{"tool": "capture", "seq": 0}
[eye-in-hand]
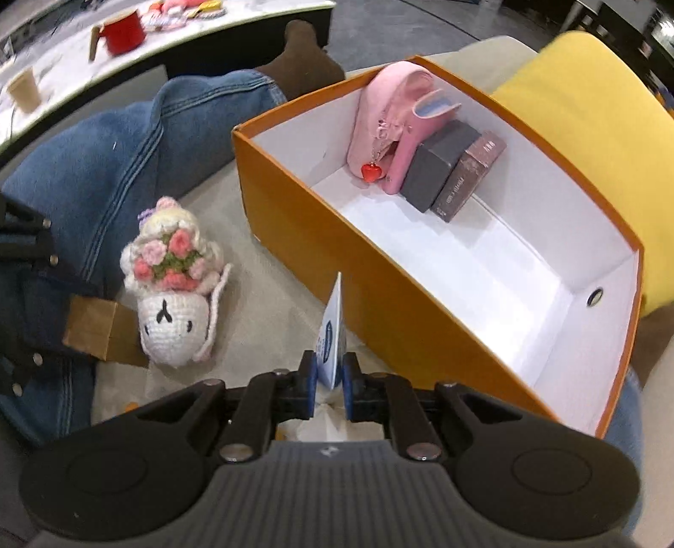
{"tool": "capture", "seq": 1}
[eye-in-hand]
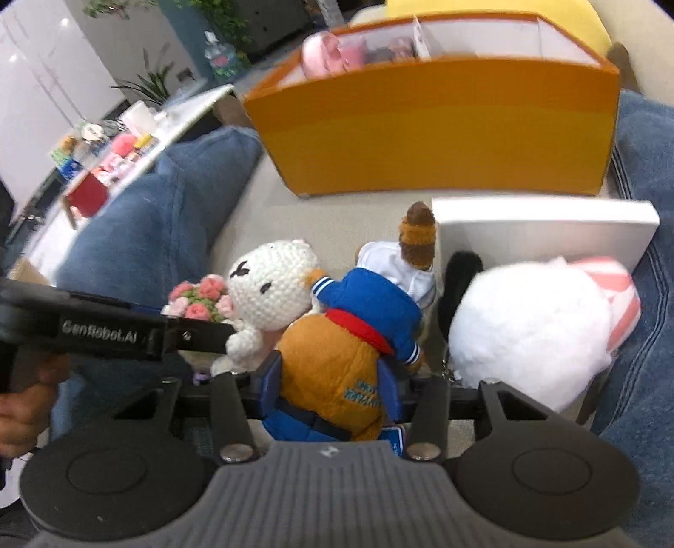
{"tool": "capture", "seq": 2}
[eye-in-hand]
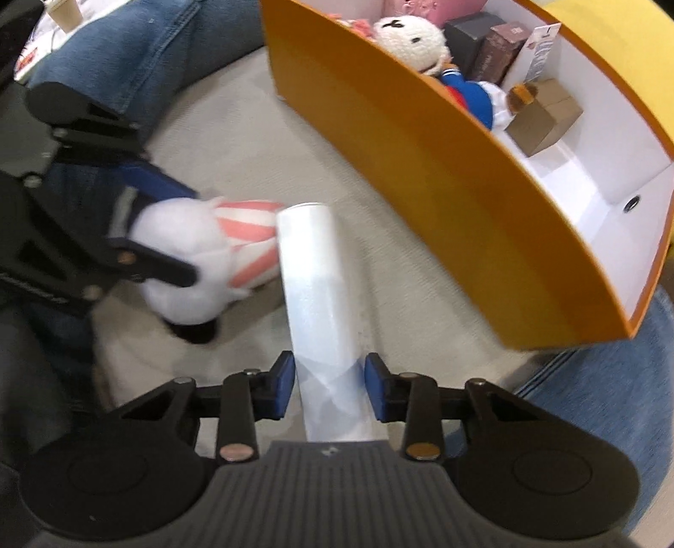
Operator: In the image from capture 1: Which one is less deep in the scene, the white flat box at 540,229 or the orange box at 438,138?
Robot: Between the white flat box at 540,229 and the orange box at 438,138, the one closer to the camera is the white flat box.
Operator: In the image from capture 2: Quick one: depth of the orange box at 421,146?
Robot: From where the picture was taken, the orange box at 421,146 is about 145 millimetres away.
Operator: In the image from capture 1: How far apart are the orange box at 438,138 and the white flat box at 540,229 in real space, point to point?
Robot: A string stretched from the orange box at 438,138 to the white flat box at 540,229 would measure 109 millimetres.
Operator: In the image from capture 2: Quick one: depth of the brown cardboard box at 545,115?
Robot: The brown cardboard box at 545,115 appears at a camera distance of 199 millimetres.
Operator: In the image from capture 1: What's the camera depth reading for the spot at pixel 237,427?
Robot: The z-distance from the camera to the spot at pixel 237,427 is 64 millimetres.
